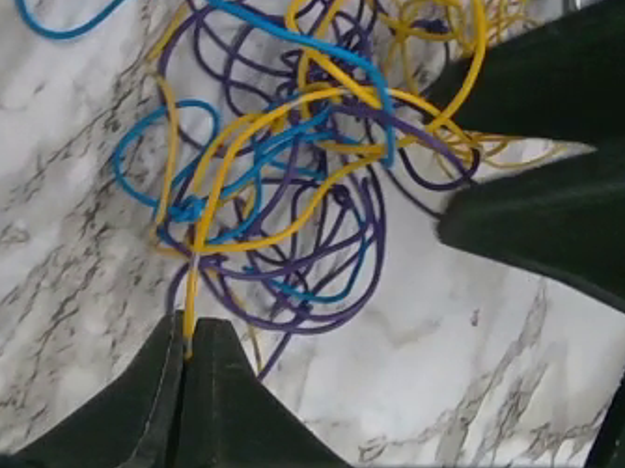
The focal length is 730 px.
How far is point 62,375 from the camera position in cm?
19.6

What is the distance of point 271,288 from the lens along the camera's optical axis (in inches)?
9.21

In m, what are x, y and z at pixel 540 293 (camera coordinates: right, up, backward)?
(0.096, -0.025, -0.322)

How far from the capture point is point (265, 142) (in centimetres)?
21.5

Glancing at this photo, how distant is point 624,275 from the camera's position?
0.531 ft

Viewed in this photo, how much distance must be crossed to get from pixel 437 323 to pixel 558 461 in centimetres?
10.5

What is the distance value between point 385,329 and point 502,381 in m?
0.072

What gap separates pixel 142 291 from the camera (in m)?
0.210

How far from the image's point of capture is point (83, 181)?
0.197 m

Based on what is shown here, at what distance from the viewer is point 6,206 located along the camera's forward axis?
0.184m

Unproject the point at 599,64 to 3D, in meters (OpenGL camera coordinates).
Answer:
(0.064, 0.038, -0.171)

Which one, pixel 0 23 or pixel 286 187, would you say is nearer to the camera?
pixel 0 23

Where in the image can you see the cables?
[299, 144]

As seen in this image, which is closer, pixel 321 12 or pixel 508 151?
pixel 321 12

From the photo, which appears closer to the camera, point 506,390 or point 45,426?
point 45,426

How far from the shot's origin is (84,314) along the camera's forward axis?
0.199 meters

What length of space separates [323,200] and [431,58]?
77mm

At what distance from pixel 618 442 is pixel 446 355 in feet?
0.427
